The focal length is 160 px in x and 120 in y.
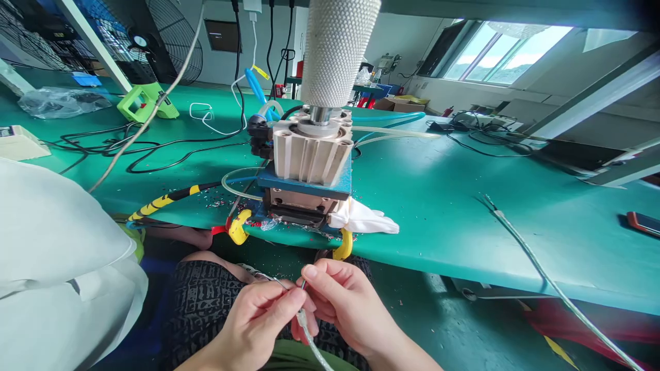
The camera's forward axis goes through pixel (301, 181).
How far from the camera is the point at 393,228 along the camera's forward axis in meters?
0.226

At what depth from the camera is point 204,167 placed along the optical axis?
15.04 inches

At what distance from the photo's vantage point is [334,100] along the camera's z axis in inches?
3.82

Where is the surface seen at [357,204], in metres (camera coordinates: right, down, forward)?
(0.076, 0.041, 0.218)

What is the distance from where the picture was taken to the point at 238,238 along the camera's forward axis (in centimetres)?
25.4

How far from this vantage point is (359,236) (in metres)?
0.261

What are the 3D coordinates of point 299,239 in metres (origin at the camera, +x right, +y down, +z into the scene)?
(-0.004, 0.119, 0.254)

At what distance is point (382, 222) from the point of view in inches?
8.46

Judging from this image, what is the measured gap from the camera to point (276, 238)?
0.839 ft

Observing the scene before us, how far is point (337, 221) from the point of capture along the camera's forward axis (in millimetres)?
200

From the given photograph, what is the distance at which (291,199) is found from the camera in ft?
0.614

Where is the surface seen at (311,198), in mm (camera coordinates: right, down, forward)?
(11, 23, 179)
